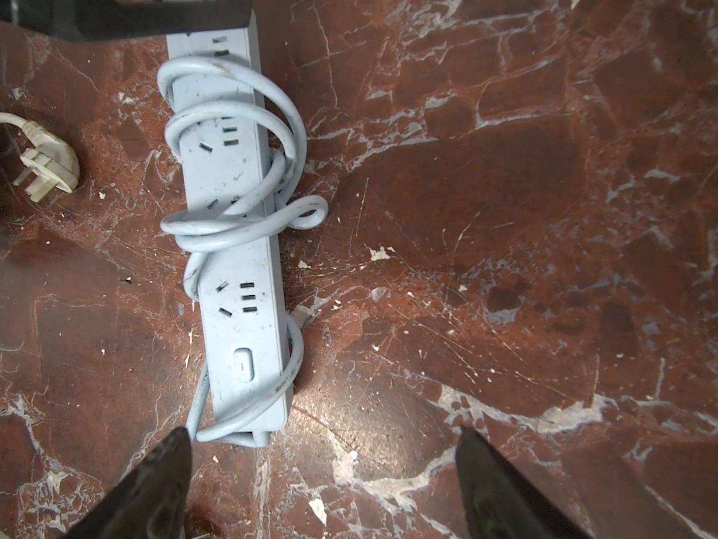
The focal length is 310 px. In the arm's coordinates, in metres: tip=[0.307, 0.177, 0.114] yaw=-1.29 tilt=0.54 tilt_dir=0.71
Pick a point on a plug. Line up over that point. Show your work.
Plug: at (50, 160)
Spot straight below the gripper: (363, 351)
Gap right in the image: about -0.235 m
Gap up in the image: about 0.125 m
Image right, in the arm's axes = (cos(yaw), sin(yaw)) = (cos(-1.29), sin(-1.29)) = (0.277, -0.961)
Image up, in the arm's axes = (-sin(yaw), cos(yaw)) = (0.961, 0.277)
Move = gap right * image right + gap up * image up = -0.235 * (0.277, -0.961) + 0.125 * (0.961, 0.277) = (0.055, 0.260) m
New position = tip + move = (0.307, 0.177) + (0.055, 0.260) = (0.362, 0.437) m
Distance to move = sqrt(0.055^2 + 0.260^2) = 0.266 m
Lined up to begin with (within 0.02 m)? 0.266 >= 0.02, so no
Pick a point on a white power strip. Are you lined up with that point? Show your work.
White power strip: at (218, 144)
Spot straight below the gripper: (363, 351)
Gap right in the image: about -0.071 m
Gap up in the image: about 0.110 m
Image right, in the arm's axes = (cos(yaw), sin(yaw)) = (cos(-1.29), sin(-1.29)) = (0.277, -0.961)
Image up, in the arm's axes = (-sin(yaw), cos(yaw)) = (0.961, 0.277)
Move = gap right * image right + gap up * image up = -0.071 * (0.277, -0.961) + 0.110 * (0.961, 0.277) = (0.086, 0.099) m
New position = tip + move = (0.307, 0.177) + (0.086, 0.099) = (0.393, 0.276) m
Distance to move = sqrt(0.086^2 + 0.099^2) = 0.131 m
Lined up (within 0.02 m)? 0.131 >= 0.02, so no
